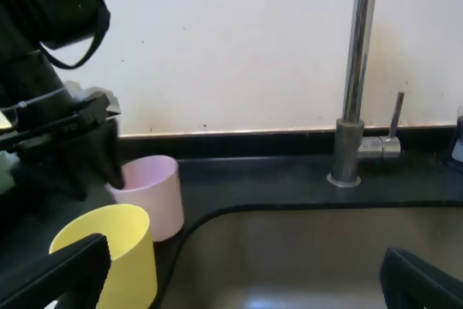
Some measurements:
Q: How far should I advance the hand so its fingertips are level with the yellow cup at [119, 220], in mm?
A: 131 millimeters
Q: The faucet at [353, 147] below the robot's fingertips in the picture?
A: no
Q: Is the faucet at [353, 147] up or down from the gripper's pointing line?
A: down
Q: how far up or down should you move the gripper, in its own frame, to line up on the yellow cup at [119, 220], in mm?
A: down: 100 millimeters
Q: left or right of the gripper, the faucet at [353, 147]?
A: right
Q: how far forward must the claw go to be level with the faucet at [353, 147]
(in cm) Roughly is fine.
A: 27 centimeters
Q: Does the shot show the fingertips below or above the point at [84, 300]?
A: above
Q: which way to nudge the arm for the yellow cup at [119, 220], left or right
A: left
